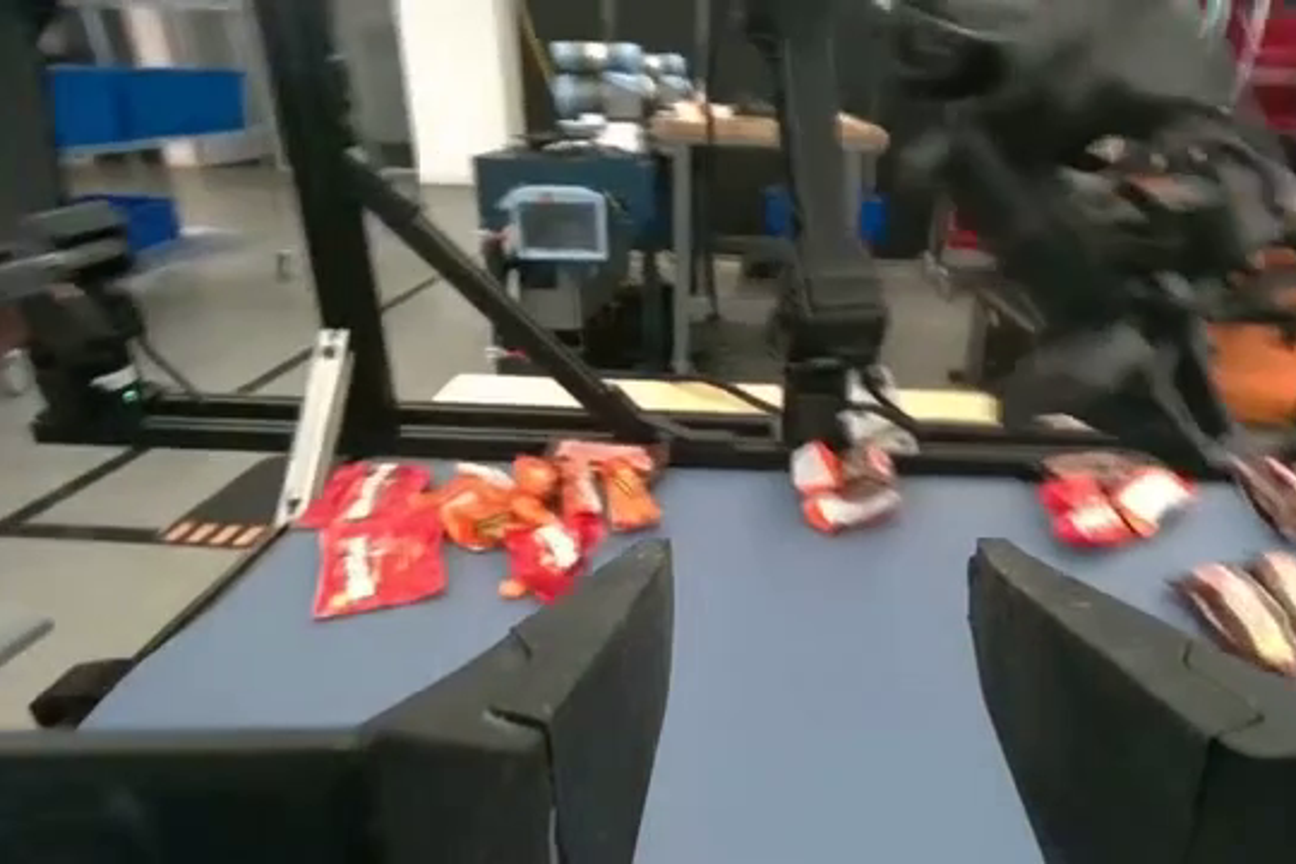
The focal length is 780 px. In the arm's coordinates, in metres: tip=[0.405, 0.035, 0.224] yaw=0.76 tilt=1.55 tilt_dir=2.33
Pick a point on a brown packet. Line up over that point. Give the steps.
Brown packet: at (1234, 608)
Spot straight below the gripper: below the picture
Error right in the picture ≈ 0.263 m
Error up in the picture ≈ 0.275 m
Picture right, in the arm's axes = (cos(yaw), sin(yaw)) = (cos(0.76), sin(0.76)) = (0.725, 0.689)
Picture up, in the arm's axes = (-sin(yaw), cos(yaw)) = (-0.689, 0.725)
Move = error right × picture right + error up × picture up = 0.263 × (0.725, 0.689) + 0.275 × (-0.689, 0.725) = (0.001, 0.381) m
Target = tip + move = (0.405, 0.035) + (0.001, 0.381) = (0.406, 0.416) m
Length of the move = √(0.001² + 0.381²) = 0.381 m
Lined up already (within 0.02 m)? 0.381 ≥ 0.02, so no
